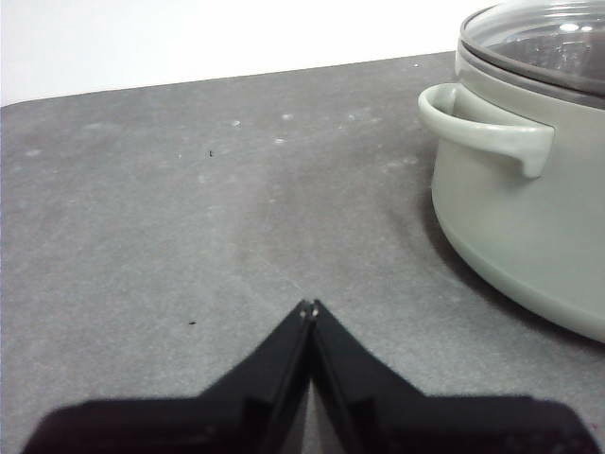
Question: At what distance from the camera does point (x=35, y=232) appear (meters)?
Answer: 0.365

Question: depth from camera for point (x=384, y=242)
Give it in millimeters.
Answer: 322

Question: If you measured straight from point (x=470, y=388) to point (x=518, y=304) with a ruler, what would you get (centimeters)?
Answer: 7.2

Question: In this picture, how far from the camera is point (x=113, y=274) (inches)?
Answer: 12.3

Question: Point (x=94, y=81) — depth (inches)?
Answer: 26.6

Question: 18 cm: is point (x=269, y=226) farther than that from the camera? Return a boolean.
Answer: True

